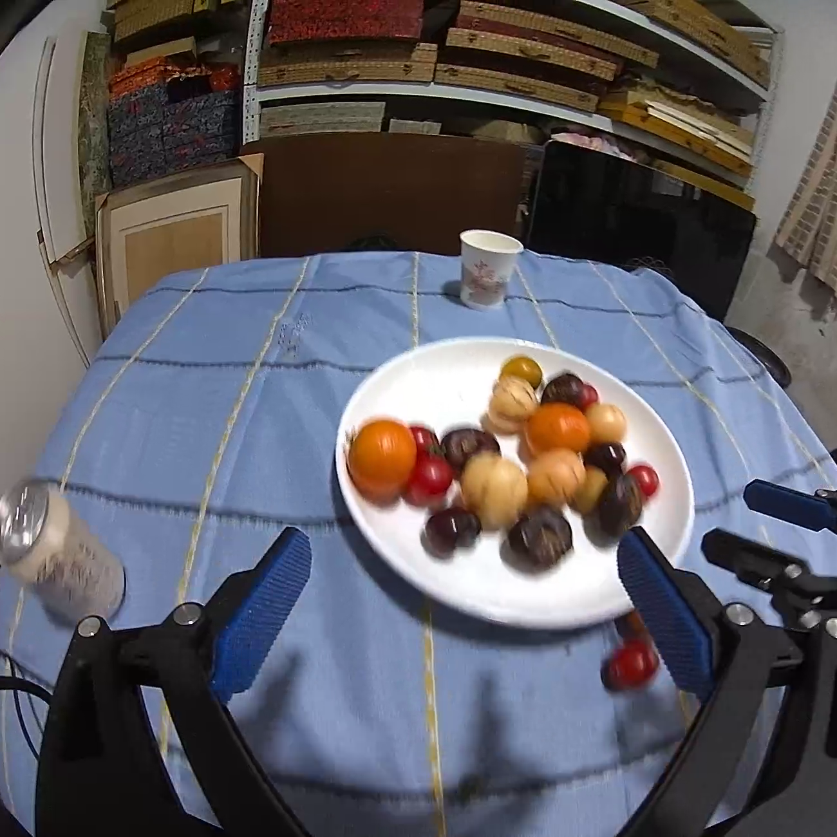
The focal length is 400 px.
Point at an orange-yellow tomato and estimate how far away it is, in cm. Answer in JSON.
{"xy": [380, 457], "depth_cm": 21.9}
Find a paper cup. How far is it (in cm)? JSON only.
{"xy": [488, 253], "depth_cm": 40.4}
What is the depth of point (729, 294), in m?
1.375
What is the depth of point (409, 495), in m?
0.244
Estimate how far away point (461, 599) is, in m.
0.180
